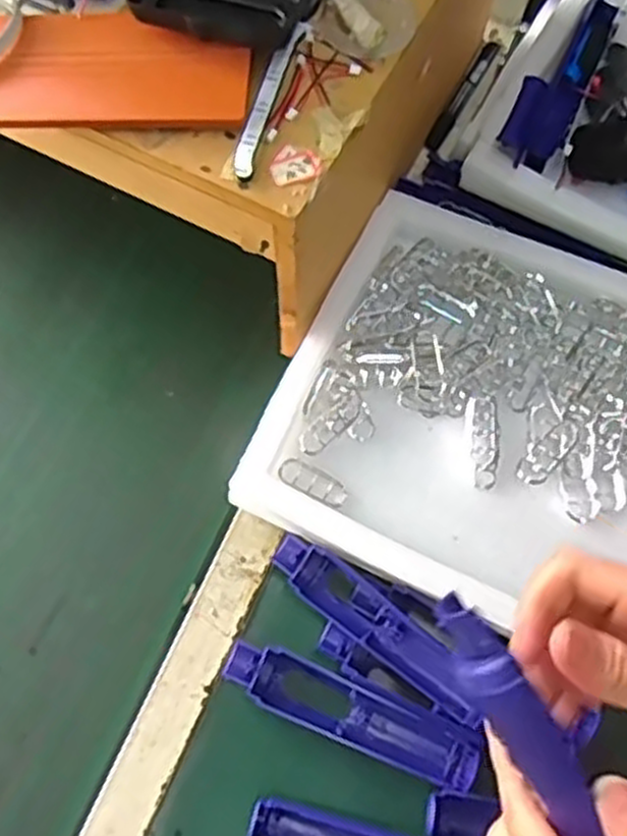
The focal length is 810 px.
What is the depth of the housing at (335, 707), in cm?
54.8
